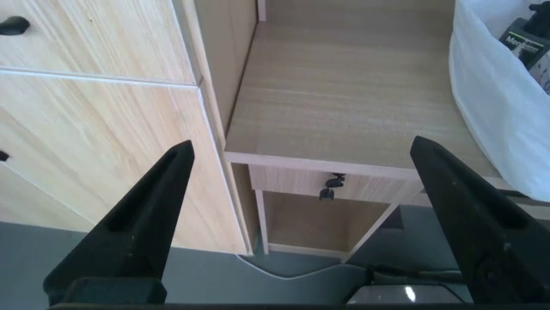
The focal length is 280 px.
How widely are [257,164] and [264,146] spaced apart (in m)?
0.028

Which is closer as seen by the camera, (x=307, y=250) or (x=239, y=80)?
(x=239, y=80)

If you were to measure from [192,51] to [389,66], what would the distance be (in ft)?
1.213

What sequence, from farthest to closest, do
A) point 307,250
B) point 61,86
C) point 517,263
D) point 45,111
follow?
point 307,250
point 45,111
point 61,86
point 517,263

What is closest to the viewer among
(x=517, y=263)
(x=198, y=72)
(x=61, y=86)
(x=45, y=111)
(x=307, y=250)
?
(x=517, y=263)

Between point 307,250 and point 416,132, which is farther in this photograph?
point 307,250

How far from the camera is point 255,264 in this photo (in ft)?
3.294

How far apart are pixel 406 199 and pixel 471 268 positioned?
1.476ft

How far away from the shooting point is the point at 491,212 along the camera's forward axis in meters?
0.090

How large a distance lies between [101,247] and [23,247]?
136.6 centimetres

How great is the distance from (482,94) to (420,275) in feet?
2.632

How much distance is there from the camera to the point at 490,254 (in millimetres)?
82

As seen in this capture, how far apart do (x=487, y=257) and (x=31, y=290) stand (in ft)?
4.401

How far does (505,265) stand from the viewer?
0.076m

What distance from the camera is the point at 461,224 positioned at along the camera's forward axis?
0.314 ft

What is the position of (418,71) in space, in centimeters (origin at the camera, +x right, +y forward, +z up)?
(25.9, 50.3, 16.1)

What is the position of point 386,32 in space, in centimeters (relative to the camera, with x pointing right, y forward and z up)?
(22.6, 56.7, 26.1)

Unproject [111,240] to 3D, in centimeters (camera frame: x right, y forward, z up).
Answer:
(-4.5, 7.9, -2.2)

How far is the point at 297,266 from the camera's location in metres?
0.999

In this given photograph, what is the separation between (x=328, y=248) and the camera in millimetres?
919

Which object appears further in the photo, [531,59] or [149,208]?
[531,59]

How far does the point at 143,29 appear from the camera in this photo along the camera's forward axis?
265mm

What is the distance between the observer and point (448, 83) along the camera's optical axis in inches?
19.20
